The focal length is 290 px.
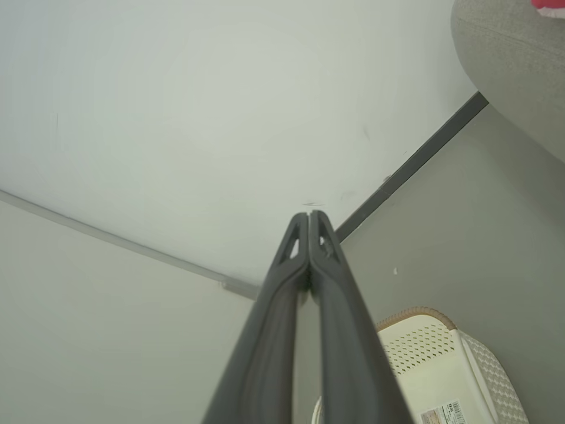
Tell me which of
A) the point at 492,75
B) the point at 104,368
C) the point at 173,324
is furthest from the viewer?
the point at 173,324

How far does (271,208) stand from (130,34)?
527 millimetres

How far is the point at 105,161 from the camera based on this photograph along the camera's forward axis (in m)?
0.770

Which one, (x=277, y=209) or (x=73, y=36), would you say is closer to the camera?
(x=73, y=36)

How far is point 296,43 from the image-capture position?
1.879ft

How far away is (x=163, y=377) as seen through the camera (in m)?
0.767

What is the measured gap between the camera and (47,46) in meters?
0.564

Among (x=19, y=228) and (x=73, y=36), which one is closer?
(x=73, y=36)

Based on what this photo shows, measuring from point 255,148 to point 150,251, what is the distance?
51.2 cm

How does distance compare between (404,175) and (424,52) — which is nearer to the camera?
(424,52)

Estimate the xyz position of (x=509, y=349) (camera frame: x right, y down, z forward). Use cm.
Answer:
(32.3, 19.6, 39.8)

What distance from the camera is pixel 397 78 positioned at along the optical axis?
618 millimetres

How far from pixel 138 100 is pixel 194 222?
1.288ft

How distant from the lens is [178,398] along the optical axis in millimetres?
755

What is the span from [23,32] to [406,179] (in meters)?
0.857

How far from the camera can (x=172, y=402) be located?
0.744m

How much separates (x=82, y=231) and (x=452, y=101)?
105.5 cm

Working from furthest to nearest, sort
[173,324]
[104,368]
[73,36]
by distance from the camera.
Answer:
[173,324], [104,368], [73,36]

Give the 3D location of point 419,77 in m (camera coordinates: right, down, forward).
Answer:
(0.294, -0.289, 0.616)

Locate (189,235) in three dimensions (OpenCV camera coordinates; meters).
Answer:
(-0.302, 0.078, 0.967)

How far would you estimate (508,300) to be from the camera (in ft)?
1.398

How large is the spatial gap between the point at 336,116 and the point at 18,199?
35.47 inches

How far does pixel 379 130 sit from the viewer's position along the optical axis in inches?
27.72
